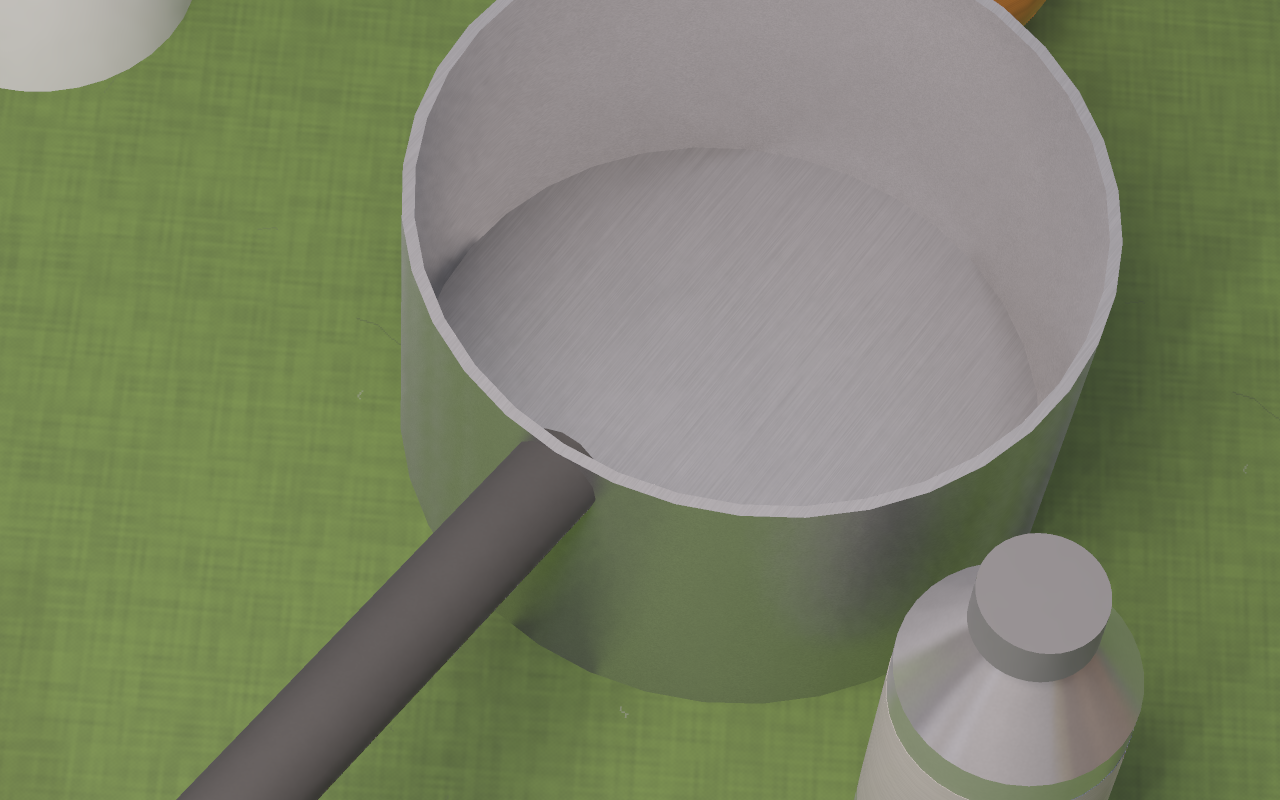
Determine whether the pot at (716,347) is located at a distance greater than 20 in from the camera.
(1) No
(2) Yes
(2) Yes
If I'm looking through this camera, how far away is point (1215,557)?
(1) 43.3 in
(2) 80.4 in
(1) 43.3 in
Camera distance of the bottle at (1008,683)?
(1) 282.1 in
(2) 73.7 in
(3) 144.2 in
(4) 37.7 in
(4) 37.7 in
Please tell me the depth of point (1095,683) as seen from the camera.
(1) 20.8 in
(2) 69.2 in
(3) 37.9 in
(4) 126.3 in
(3) 37.9 in
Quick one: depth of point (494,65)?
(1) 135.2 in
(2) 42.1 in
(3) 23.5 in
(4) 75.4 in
(2) 42.1 in
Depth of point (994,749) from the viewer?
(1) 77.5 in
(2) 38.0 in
(2) 38.0 in
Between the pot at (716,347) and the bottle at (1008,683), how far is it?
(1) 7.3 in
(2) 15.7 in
(1) 7.3 in
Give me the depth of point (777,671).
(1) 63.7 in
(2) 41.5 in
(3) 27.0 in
(2) 41.5 in
